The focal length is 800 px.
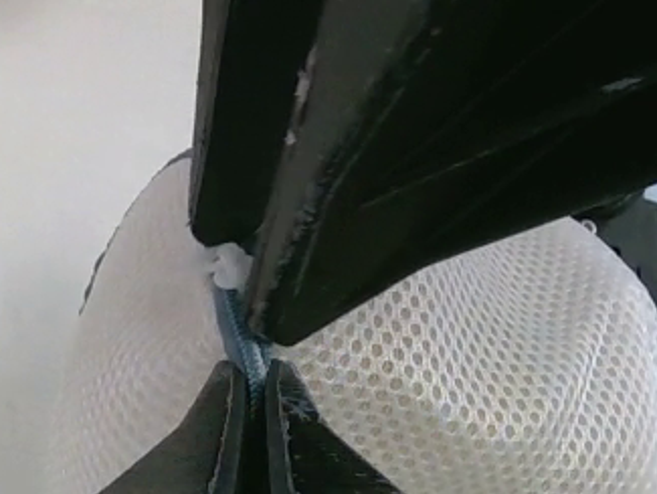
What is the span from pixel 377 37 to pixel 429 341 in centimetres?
8.7

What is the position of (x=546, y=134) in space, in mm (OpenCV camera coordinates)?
(31, -16, 118)

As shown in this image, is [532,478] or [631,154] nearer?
[631,154]

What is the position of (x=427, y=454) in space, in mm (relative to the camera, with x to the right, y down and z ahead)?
(20, 43, 165)

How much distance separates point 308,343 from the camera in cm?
15.4

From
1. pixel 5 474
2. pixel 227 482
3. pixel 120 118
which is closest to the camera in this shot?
pixel 227 482

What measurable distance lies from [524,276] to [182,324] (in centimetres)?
7.9

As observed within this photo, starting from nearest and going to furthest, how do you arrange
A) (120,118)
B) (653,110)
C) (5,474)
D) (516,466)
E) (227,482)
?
1. (227,482)
2. (653,110)
3. (516,466)
4. (5,474)
5. (120,118)

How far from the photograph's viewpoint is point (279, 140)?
13.8 cm

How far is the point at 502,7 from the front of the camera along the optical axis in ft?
0.312

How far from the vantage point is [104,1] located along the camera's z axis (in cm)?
43.7

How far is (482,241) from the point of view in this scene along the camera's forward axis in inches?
4.99

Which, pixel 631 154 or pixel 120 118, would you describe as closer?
pixel 631 154

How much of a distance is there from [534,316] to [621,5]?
0.093m

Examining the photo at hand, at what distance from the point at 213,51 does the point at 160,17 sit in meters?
0.342

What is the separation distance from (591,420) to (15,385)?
251mm

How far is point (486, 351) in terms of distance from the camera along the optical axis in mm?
170

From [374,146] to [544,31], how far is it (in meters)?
0.025

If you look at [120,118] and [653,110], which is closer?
[653,110]

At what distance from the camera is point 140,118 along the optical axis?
40.9 centimetres

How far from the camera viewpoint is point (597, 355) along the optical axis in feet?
0.582

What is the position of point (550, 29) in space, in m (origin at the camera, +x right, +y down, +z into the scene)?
(0.027, -0.027, 0.102)

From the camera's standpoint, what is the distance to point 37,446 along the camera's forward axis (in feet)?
1.055
